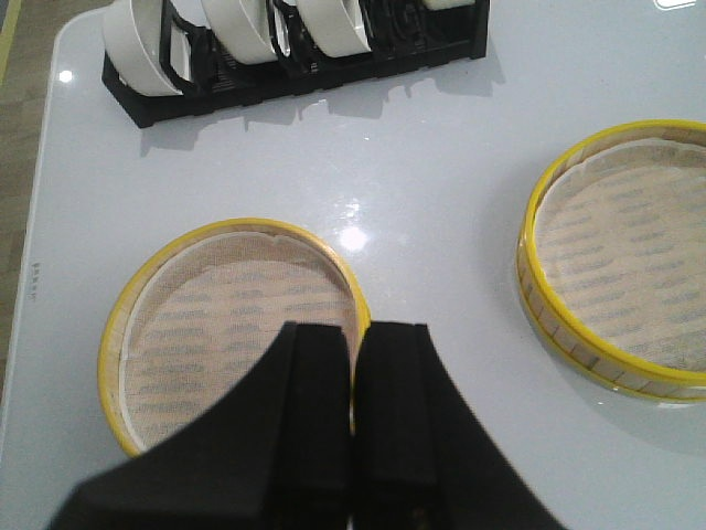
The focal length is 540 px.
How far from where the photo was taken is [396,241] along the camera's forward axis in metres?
0.516

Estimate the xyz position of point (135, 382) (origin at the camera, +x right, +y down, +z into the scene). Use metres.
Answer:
(-0.185, 0.120, 0.461)

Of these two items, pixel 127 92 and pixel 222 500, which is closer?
pixel 222 500

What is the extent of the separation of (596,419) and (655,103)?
0.315 m

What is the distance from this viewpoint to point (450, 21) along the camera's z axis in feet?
1.914

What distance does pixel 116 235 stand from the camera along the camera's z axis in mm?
568

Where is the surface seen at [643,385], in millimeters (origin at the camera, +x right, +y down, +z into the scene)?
(211, 106, 397)

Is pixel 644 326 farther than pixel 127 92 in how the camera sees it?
No

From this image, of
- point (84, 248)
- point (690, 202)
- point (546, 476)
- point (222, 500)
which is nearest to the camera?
point (222, 500)

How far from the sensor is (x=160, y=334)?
479mm

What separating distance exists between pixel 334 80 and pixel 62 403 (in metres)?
0.421

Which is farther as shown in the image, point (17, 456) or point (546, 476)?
point (17, 456)

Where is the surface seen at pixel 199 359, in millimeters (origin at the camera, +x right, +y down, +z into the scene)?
(-132, 101, 463)

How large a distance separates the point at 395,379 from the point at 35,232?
0.604 meters

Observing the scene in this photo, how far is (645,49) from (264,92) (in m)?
0.406

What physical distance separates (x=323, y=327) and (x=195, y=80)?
0.563 metres

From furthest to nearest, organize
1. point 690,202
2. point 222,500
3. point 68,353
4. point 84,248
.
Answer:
point 84,248
point 68,353
point 690,202
point 222,500

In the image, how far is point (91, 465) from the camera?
1.530 feet

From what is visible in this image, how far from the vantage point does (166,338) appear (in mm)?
477

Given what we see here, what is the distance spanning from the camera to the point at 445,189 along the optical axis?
1.746 feet

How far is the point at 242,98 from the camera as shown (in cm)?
61.2

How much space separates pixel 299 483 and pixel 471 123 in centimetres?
53.0

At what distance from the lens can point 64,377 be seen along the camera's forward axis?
506 mm
